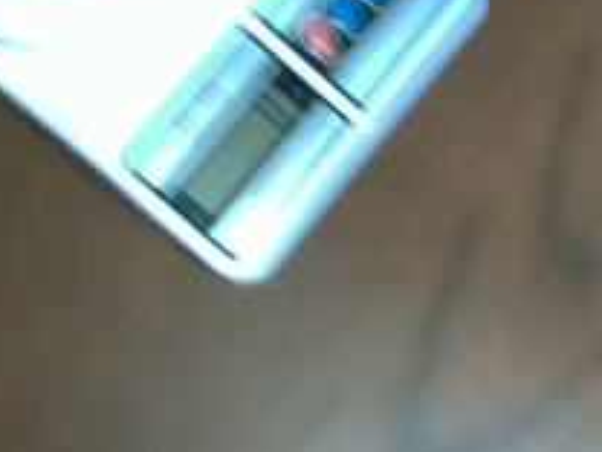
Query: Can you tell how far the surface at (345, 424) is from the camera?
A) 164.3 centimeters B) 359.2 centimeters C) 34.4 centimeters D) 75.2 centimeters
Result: C
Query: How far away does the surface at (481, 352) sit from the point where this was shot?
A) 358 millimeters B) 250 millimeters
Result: A
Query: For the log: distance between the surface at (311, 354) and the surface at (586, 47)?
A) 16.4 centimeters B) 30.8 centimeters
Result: A
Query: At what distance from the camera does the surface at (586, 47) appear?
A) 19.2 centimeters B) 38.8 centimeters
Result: B
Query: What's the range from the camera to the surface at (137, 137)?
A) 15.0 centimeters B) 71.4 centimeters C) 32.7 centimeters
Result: C
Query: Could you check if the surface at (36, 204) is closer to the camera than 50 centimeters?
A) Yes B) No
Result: A
